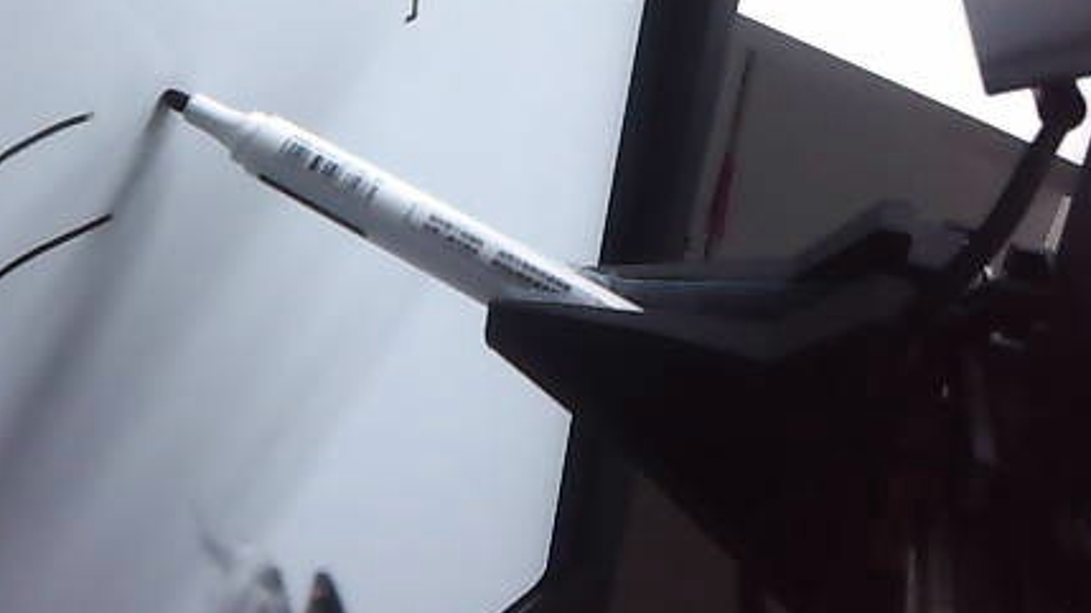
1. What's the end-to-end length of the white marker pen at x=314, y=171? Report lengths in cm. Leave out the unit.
10.2
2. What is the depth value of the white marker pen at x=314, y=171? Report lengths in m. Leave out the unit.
0.253
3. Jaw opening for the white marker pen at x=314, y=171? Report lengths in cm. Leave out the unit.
1.4
